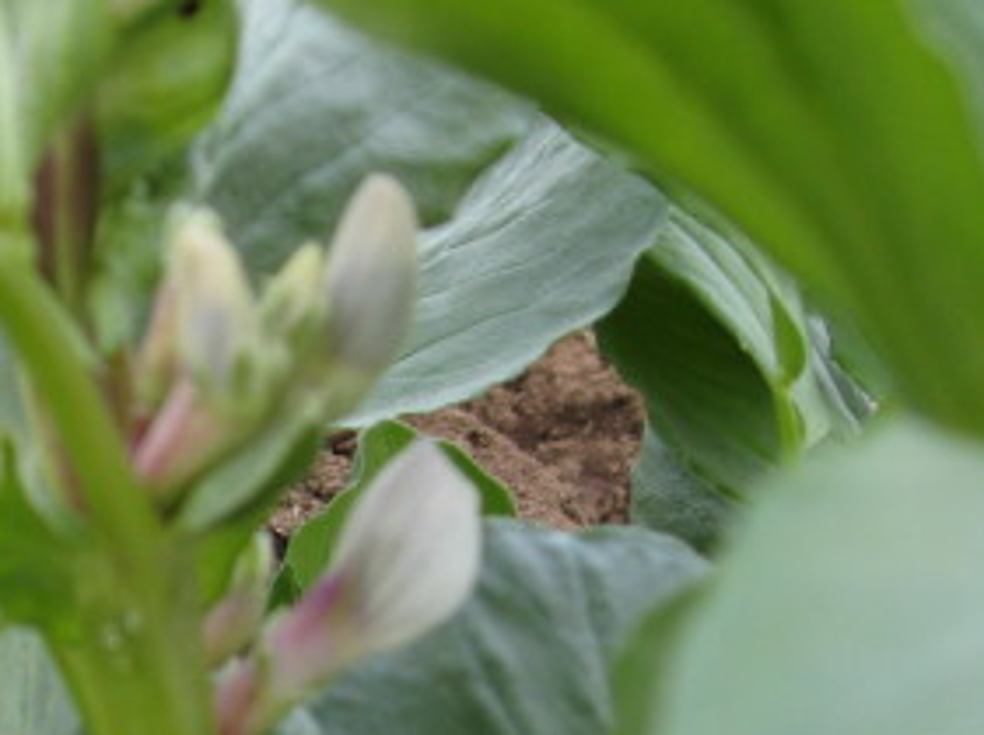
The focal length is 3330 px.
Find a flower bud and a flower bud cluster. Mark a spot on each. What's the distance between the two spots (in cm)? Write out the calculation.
Flower bud: pixel (365, 589), depth ≈ 24.5 cm
Flower bud cluster: pixel (267, 337), depth ≈ 22.9 cm
Difference across the image ≈ 1.9 cm
Depth difference = 24.5 - 22.9 = 1.6 cm
Straight-line distance = √(difference across the image² + depth difference²) = √(1.9² + 1.6²) = 2.5 cm
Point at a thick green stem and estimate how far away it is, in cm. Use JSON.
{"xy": [124, 586], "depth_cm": 23.8}
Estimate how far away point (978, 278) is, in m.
0.21
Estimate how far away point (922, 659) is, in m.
0.17
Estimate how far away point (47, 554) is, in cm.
23.5
